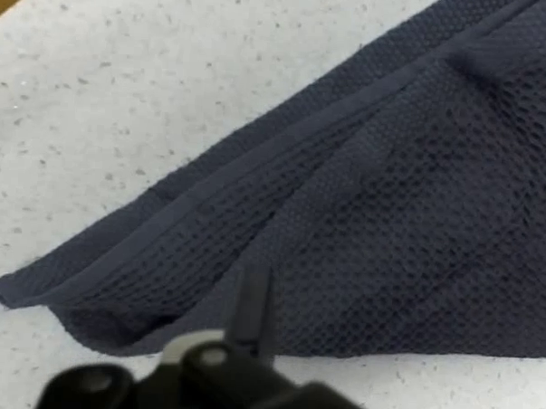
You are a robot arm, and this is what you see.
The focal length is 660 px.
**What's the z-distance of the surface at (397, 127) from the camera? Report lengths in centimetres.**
25.7 cm

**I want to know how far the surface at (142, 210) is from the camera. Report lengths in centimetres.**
26.9 cm

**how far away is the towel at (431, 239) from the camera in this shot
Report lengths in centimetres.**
27.5 cm

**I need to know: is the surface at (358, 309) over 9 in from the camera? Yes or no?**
Yes

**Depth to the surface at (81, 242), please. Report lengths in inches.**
10.8 in

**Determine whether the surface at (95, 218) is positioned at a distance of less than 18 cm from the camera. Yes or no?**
No

